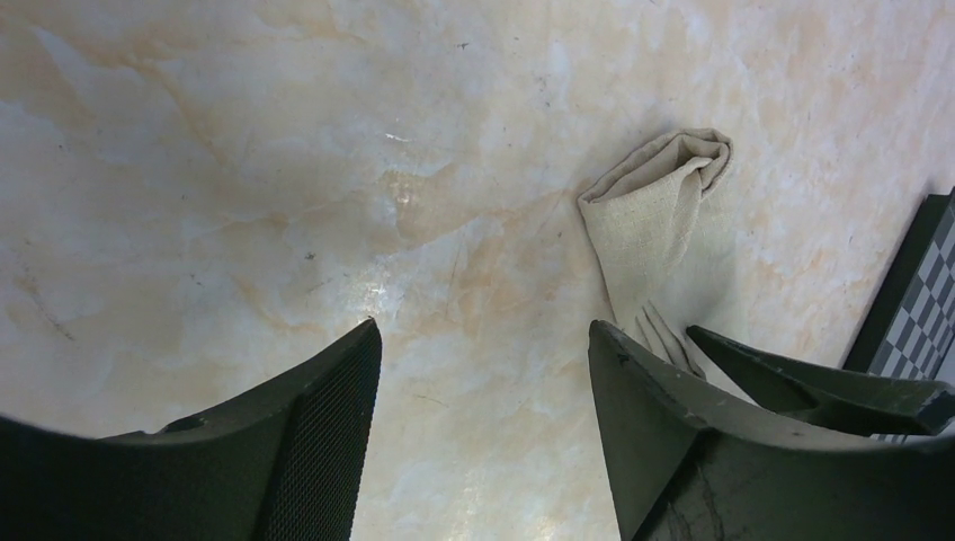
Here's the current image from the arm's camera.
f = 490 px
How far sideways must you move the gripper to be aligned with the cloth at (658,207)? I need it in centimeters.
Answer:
right by 7.6
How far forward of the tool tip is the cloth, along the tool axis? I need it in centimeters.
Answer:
7.8
